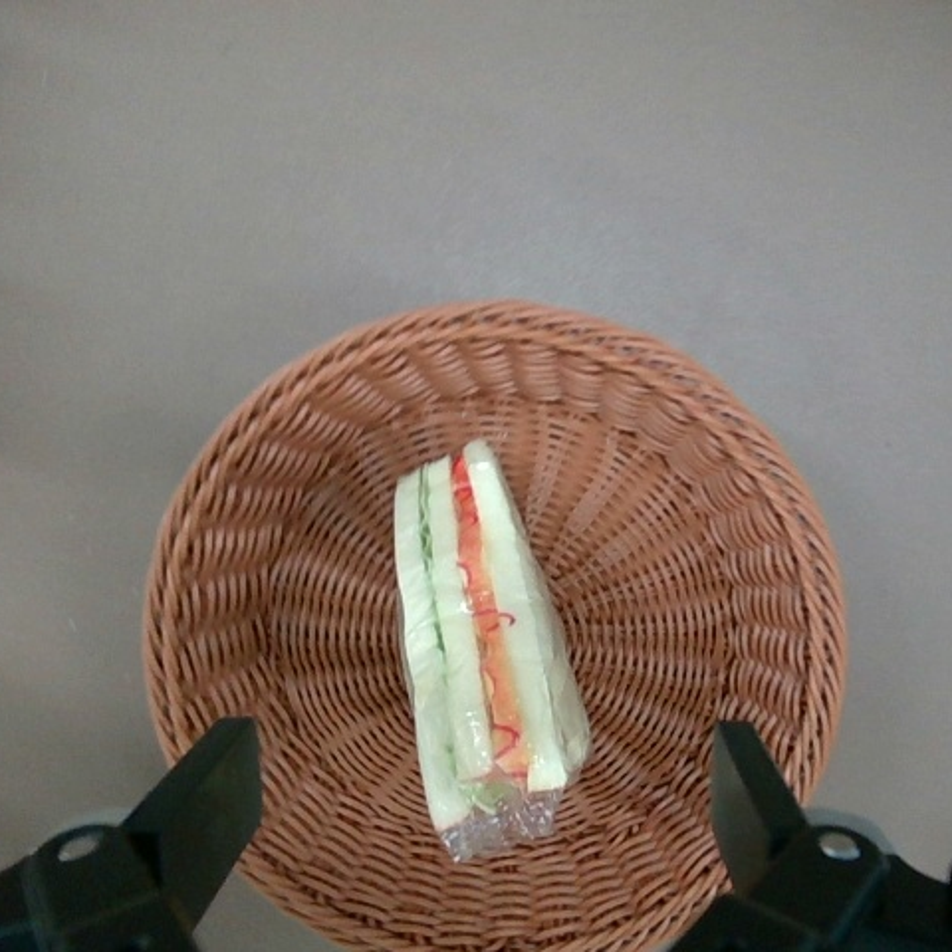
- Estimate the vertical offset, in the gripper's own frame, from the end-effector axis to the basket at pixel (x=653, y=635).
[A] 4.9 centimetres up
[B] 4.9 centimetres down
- B
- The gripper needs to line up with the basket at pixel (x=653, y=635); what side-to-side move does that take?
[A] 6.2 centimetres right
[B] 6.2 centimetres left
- A
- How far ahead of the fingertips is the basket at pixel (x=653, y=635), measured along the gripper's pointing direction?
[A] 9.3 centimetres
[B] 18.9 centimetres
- B
